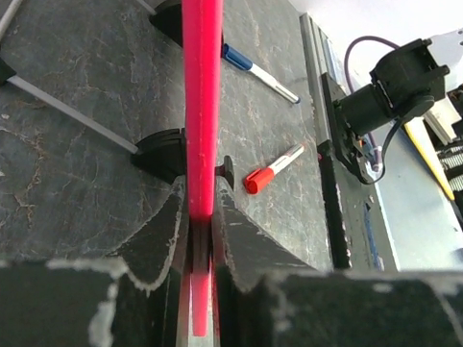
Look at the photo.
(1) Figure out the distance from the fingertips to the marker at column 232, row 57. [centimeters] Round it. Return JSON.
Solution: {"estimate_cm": 30}
